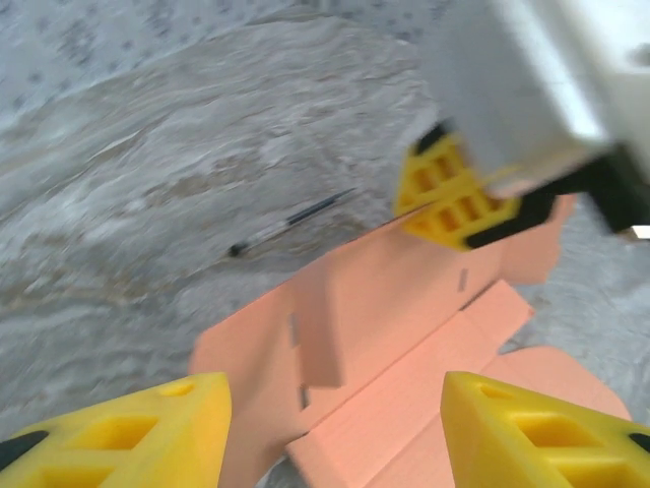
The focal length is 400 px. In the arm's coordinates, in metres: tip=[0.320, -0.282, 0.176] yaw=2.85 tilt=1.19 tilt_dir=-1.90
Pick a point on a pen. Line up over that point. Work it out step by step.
Pen: at (289, 222)
Where the gripper would land: below the image
Offset right in the image ≈ -0.025 m
Offset up in the image ≈ 0.206 m
Image right, in the arm's axes = (cos(yaw), sin(yaw)) = (cos(2.85), sin(2.85)) = (-0.958, 0.287)
Image up, in the arm's axes = (-sin(yaw), cos(yaw)) = (-0.287, -0.958)
Move = offset right × image right + offset up × image up = -0.025 × (-0.958, 0.287) + 0.206 × (-0.287, -0.958) = (-0.035, -0.205) m
Target = tip + move = (0.320, -0.282) + (-0.035, -0.205) = (0.285, -0.487) m
Length of the move = √((-0.035)² + (-0.205)²) = 0.208 m
Lined up already (within 0.02 m)? 0.208 ≥ 0.02, so no
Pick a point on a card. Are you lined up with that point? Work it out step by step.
Card: at (386, 336)
Where the gripper would land: below the image
Offset right in the image ≈ 0.041 m
Offset up in the image ≈ 0.083 m
Image right, in the arm's axes = (cos(yaw), sin(yaw)) = (cos(2.85), sin(2.85)) = (-0.958, 0.287)
Image up, in the arm's axes = (-sin(yaw), cos(yaw)) = (-0.287, -0.958)
Move = offset right × image right + offset up × image up = 0.041 × (-0.958, 0.287) + 0.083 × (-0.287, -0.958) = (-0.063, -0.068) m
Target = tip + move = (0.320, -0.282) + (-0.063, -0.068) = (0.257, -0.350) m
Length of the move = √((-0.063)² + (-0.068)²) = 0.093 m
Lined up (within 0.02 m)? 0.093 ≥ 0.02, so no
